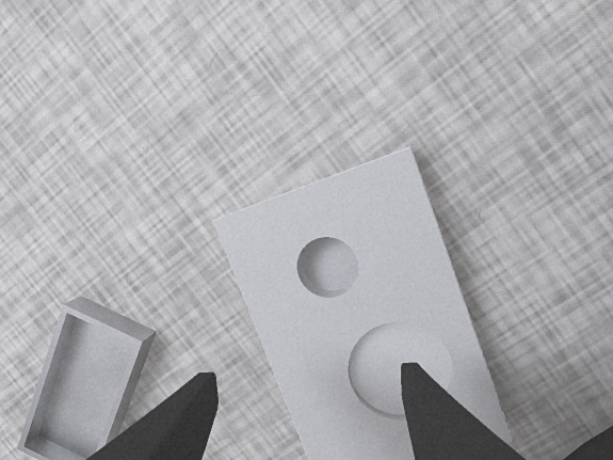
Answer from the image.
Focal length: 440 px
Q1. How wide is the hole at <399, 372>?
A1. 3.9 cm

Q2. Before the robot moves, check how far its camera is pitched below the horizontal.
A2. 75°

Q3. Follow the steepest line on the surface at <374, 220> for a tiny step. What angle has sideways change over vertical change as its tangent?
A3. 90°

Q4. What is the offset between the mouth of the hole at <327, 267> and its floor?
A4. 0.9 cm

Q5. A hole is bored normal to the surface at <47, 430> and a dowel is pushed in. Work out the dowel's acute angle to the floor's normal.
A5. 0°

